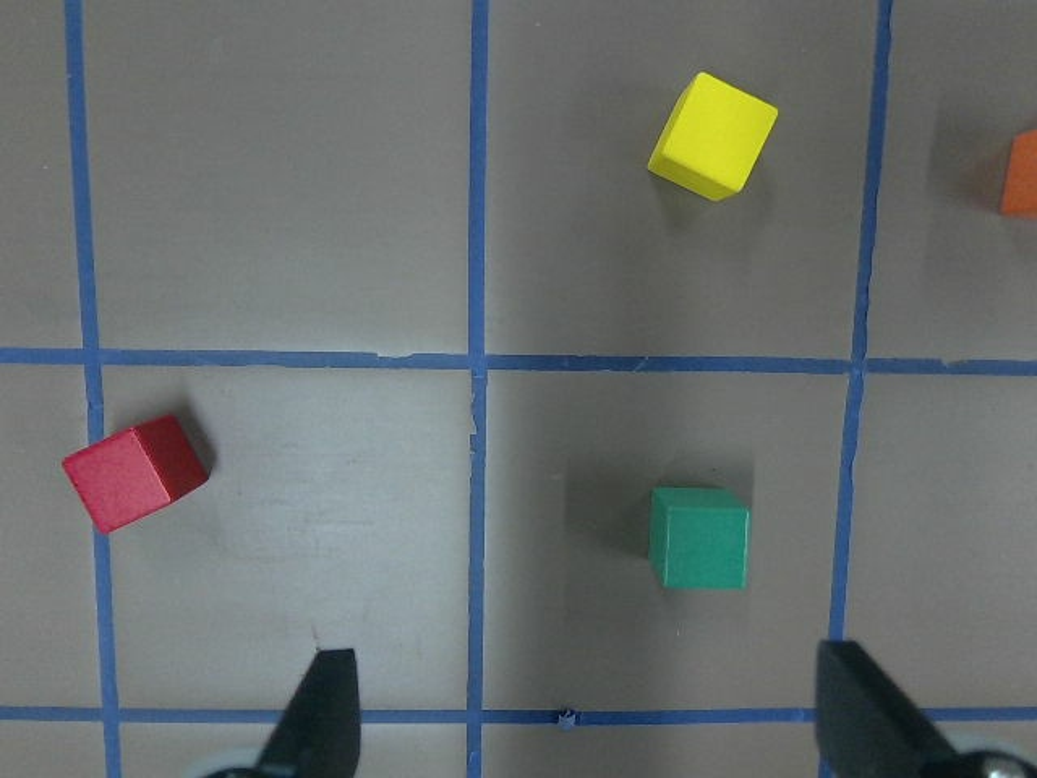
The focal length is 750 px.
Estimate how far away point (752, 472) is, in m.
0.485
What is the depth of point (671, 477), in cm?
48.4
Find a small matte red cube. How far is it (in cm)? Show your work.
Pixel: (141, 469)
Endpoints: (117, 433), (154, 509)
Span in the image = √((154 - 117)² + (509 - 433)²) = 85 px
Actual span ≈ 4.8 cm
Distance from the camera = focal length × actual span / span in the image = 750 × 4.8 / 85 = 42.4 cm
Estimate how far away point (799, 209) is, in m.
0.464
